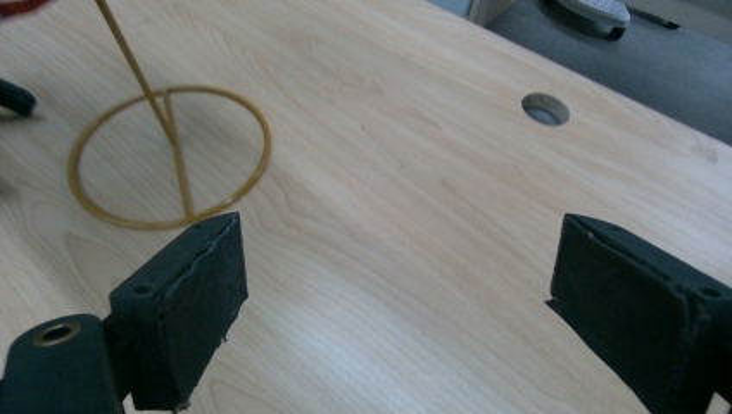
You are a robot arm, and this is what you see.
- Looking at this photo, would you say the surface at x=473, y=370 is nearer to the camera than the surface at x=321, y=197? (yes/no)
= Yes
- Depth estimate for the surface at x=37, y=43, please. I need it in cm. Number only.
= 37.9
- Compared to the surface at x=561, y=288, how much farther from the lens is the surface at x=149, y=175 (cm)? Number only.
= 20.9
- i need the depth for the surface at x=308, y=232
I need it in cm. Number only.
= 28.1
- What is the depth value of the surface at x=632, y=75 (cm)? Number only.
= 145.3
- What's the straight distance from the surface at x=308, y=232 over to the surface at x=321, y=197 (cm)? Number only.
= 3.3
